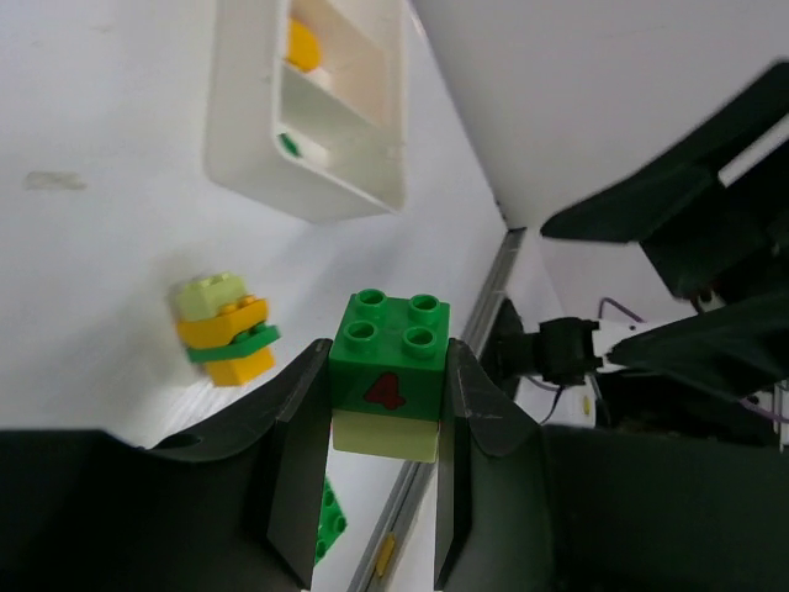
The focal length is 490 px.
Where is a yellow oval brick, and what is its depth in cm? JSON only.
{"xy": [215, 332], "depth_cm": 30.3}
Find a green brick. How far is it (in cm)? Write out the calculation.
Pixel: (387, 357)
Opposite edges: (332, 346), (444, 359)
Size in the image = sqrt((444 - 332)**2 + (359 - 346)**2) = 113 px
Physical size ~ 3.1 cm
Distance = focal length * physical size / size in the image = 490 * 3.1 / 113 = 13.4 cm
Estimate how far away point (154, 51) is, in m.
0.34
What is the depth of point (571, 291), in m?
0.94
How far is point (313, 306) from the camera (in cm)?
43.5
